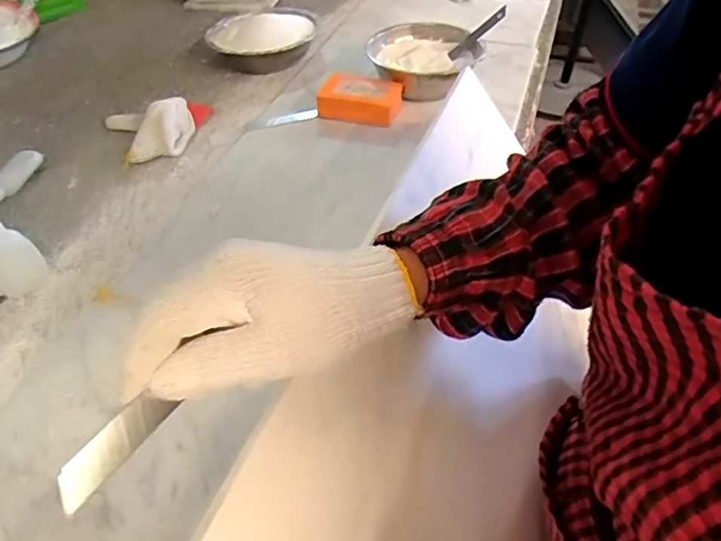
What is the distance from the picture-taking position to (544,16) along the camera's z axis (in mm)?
877

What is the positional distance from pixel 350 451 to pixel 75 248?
14.89 inches

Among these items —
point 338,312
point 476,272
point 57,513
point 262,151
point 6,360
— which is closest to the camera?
point 338,312

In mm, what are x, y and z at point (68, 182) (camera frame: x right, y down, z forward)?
(-339, -101, 613)

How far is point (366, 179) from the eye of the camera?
59.3cm

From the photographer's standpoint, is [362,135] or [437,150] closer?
[437,150]

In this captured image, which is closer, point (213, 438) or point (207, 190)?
point (213, 438)

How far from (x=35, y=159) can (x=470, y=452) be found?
22.67 inches

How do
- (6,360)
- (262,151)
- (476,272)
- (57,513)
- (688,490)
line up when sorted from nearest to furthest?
(688,490) < (476,272) < (57,513) < (6,360) < (262,151)

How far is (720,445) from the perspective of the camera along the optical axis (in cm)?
19.8

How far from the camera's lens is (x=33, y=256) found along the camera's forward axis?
47.6cm

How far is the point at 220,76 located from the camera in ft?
2.558

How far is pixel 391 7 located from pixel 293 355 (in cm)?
86.4

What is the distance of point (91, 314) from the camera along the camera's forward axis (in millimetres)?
465

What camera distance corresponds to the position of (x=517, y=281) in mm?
306

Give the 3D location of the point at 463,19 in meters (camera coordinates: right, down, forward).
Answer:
(0.166, -0.408, 0.904)

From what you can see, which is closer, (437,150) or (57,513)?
(57,513)

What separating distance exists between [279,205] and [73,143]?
0.321 m

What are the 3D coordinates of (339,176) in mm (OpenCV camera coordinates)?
(-23, -103, 595)

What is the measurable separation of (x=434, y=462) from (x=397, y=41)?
1.891ft

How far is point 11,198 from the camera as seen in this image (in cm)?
58.6

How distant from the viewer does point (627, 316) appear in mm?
217

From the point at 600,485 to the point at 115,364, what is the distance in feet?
1.149
